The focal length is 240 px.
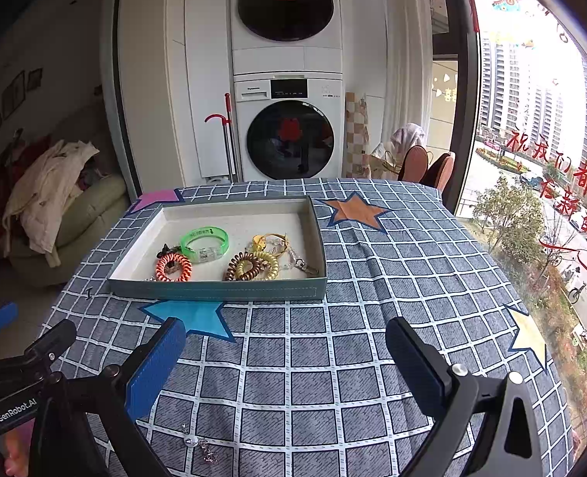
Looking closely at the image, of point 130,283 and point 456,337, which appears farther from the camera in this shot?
point 130,283

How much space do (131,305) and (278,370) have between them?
0.705ft

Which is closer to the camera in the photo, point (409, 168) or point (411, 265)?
point (411, 265)

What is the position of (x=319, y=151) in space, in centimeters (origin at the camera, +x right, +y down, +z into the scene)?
(15.5, -50.6, 132.1)

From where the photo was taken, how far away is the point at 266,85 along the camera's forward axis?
1.083m

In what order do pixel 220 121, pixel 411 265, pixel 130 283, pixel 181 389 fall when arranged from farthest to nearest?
1. pixel 220 121
2. pixel 411 265
3. pixel 130 283
4. pixel 181 389

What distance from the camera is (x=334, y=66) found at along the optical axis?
1037mm

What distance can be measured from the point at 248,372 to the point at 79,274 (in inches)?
14.51

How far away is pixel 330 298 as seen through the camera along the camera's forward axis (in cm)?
27.3

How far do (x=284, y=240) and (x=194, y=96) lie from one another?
1.227 m

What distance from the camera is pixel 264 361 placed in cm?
20.7

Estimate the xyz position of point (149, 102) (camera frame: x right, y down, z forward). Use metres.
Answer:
(-0.647, -0.637, 0.813)

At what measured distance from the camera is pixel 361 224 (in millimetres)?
406

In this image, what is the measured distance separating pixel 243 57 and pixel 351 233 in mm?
1181

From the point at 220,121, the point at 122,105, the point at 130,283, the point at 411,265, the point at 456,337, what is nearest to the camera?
the point at 456,337

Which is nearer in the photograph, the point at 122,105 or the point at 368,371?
the point at 368,371

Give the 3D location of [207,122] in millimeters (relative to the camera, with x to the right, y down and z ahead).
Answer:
(-483, -676, 1193)

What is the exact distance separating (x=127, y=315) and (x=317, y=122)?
1.283m

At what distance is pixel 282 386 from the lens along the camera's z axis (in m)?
0.185

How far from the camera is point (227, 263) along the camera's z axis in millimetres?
322

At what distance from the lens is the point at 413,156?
2.661ft

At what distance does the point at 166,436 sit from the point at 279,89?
1.378 m

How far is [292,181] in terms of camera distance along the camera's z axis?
0.572 metres
